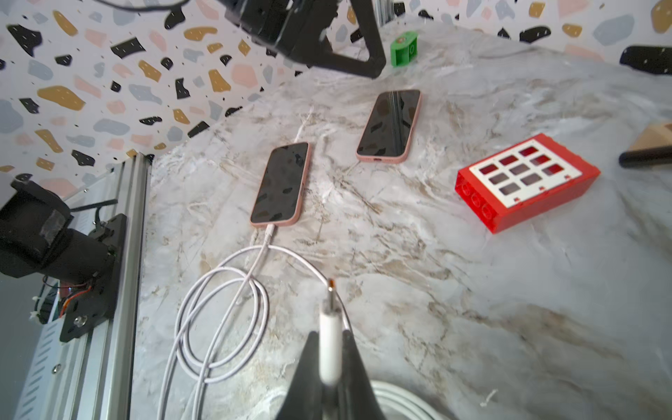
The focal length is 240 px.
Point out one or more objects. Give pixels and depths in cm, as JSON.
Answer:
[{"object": "plug", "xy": [330, 314], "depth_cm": 6.5}, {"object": "unplugged phone", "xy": [389, 125], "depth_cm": 35.9}]

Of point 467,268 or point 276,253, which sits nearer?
point 467,268

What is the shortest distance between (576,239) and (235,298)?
0.345 m

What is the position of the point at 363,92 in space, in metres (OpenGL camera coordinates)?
(0.061, 0.205, -0.448)

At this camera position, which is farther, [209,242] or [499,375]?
[209,242]

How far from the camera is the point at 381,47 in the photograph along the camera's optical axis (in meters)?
0.173

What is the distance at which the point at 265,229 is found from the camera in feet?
1.079

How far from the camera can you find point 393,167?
325mm

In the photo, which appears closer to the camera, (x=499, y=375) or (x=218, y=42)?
(x=499, y=375)

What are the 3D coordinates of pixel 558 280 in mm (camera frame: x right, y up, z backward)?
(196, -58, -202)

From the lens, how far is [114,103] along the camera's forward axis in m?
0.512

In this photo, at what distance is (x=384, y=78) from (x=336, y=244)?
34.0 centimetres

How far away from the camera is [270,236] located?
0.313 metres

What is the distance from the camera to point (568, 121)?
28.8 cm

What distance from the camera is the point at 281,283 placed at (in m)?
0.275

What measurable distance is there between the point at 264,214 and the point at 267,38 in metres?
0.220

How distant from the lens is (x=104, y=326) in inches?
12.39

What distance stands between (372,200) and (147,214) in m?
0.410
